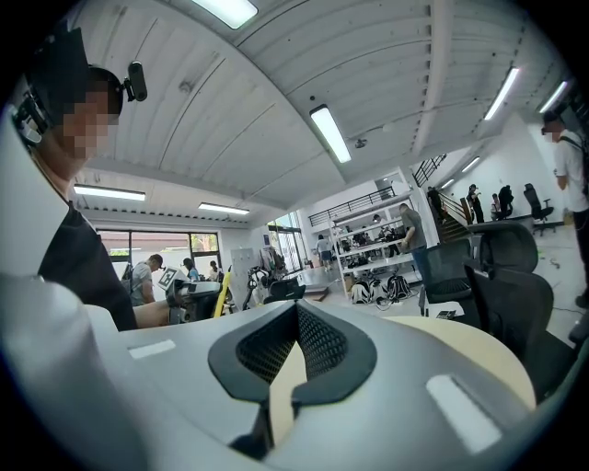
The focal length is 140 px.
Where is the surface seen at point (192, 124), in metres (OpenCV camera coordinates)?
(-1.203, -1.261, 1.154)

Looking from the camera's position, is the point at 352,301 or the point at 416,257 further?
the point at 352,301

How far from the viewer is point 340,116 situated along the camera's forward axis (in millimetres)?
1564

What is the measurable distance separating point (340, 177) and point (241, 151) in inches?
83.33

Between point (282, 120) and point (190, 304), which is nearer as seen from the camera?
point (190, 304)

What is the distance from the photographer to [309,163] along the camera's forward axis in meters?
2.572

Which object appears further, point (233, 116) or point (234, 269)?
point (234, 269)

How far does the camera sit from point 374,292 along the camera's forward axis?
91.39 inches

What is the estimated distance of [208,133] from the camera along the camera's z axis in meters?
1.364

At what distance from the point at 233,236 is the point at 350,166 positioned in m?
4.161

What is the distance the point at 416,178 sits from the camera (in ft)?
19.978

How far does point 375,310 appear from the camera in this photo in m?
1.999

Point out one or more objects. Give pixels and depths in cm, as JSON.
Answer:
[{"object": "knife", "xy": [222, 297], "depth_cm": 28.4}]

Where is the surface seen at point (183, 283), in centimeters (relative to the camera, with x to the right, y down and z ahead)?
(-28.3, 13.0, 28.4)

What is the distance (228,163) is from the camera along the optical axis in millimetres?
2015

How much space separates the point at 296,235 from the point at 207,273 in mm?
3491

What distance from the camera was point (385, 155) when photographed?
8.807ft

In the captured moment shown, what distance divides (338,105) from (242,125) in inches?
49.29
